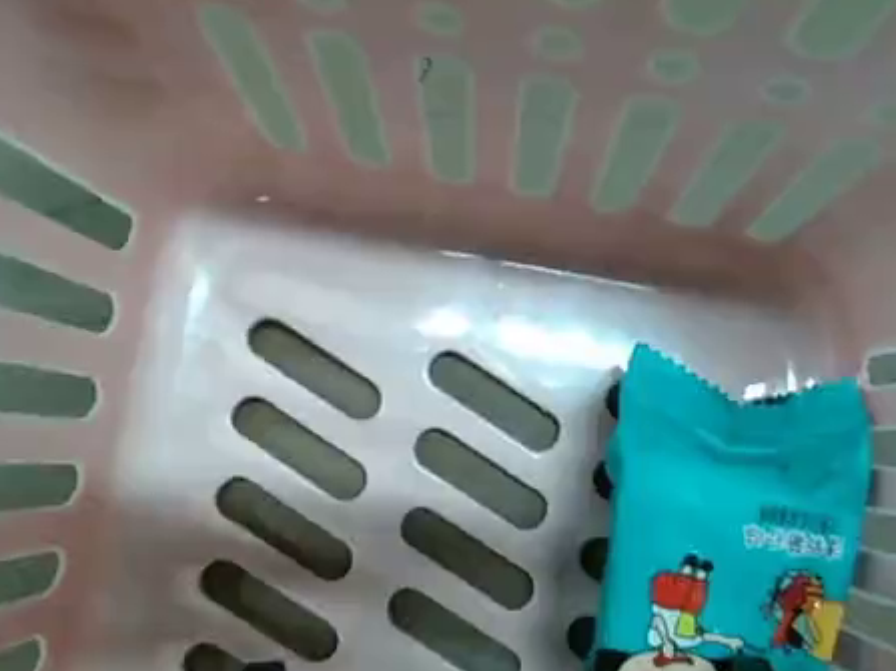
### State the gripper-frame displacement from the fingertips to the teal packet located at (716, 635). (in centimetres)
3.8 to the right, 1.2 up and 1.2 back

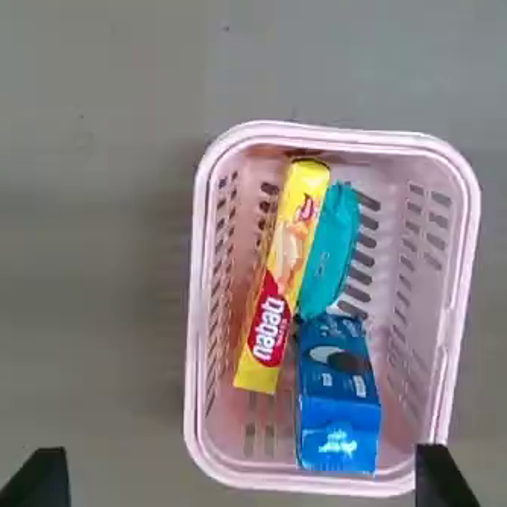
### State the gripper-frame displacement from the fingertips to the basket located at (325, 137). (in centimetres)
3.8 to the right, 9.7 up and 25.6 forward

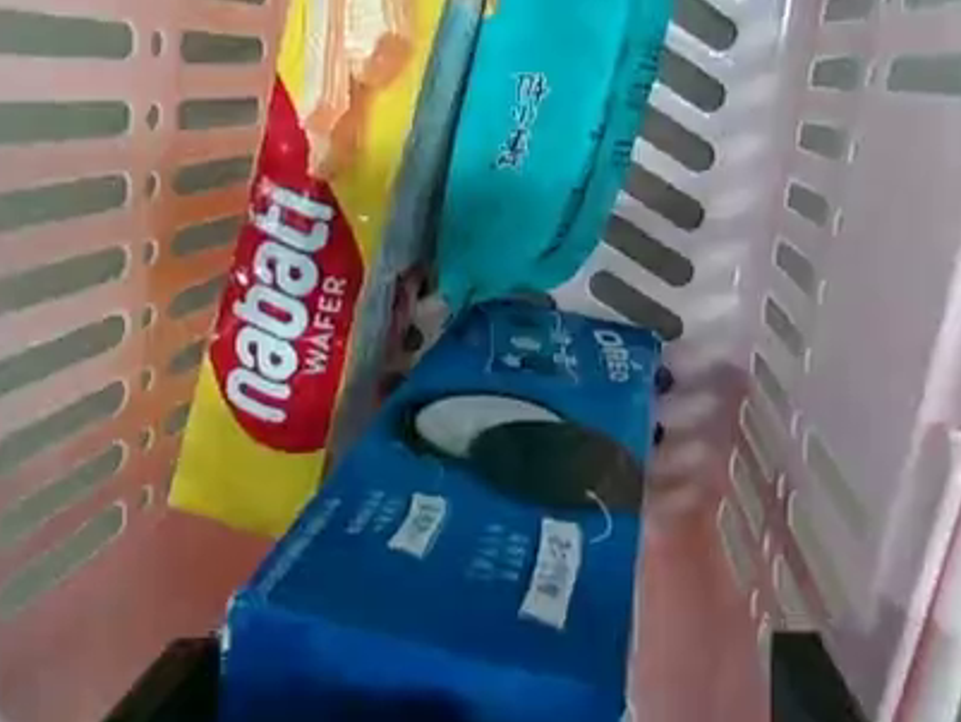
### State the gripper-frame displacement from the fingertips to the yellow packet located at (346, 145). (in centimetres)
3.6 to the left, 8.5 up and 4.9 forward

